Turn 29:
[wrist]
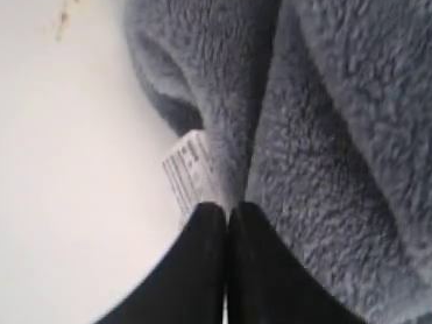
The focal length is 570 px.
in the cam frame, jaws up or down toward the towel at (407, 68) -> up
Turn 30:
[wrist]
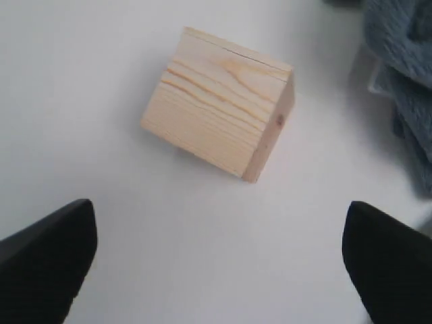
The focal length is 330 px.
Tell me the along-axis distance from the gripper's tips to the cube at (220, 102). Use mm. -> 107 millimetres
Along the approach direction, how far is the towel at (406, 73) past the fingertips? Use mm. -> 96 millimetres
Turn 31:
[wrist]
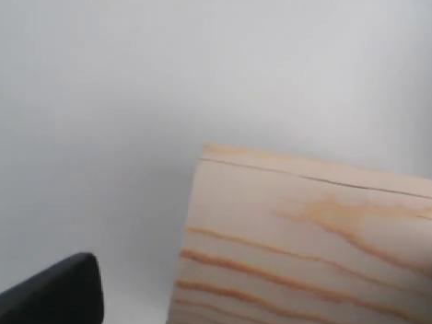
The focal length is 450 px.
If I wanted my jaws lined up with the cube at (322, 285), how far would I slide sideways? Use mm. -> right by 10 millimetres
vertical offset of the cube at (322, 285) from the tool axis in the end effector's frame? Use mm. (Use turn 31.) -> up by 10 millimetres
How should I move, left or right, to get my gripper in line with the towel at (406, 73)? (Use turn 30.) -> right
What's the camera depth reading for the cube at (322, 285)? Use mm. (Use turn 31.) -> 113 millimetres
